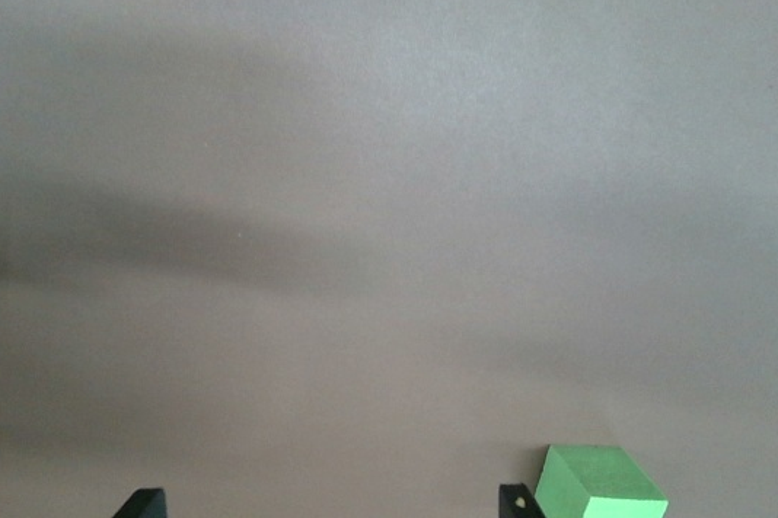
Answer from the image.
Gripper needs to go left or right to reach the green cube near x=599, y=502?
right
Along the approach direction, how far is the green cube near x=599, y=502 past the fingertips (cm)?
19.5 cm
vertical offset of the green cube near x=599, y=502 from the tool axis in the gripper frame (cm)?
down: 10.7 cm
